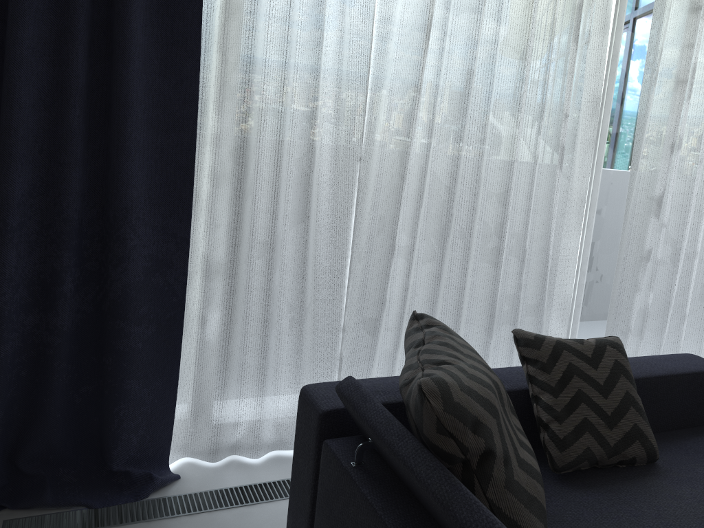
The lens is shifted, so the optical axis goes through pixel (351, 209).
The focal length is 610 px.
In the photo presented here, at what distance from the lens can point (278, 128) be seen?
6.75ft

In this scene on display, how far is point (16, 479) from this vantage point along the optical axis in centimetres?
187

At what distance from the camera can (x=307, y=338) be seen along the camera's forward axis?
2224 mm

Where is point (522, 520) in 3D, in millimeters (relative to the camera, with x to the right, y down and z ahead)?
(341, 620, 1211)

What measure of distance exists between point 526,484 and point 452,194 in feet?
4.11

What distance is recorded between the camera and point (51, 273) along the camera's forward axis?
179 cm

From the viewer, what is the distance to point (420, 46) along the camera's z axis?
2.18 m

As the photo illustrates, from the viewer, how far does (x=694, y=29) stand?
2633mm

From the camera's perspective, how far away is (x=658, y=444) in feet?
6.47

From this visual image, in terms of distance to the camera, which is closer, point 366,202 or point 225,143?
point 225,143

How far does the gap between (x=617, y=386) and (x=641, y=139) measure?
1.29 meters

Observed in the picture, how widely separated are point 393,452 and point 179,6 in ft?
4.57

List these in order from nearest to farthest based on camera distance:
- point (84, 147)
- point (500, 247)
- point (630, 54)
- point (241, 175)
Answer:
point (84, 147) → point (241, 175) → point (500, 247) → point (630, 54)

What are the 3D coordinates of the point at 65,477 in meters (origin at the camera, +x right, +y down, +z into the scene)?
(-0.90, 0.84, 1.92)

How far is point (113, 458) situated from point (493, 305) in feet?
4.98

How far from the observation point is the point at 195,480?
2.05 metres

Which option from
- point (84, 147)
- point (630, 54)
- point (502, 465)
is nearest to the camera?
point (502, 465)

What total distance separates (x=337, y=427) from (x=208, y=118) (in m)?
1.05

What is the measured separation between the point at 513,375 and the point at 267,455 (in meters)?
0.97

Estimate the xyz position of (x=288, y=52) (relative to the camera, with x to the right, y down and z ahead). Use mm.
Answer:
(-212, -525, 2027)

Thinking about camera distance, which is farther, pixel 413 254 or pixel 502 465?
pixel 413 254

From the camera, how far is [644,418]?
181cm

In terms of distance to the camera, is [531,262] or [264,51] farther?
[531,262]
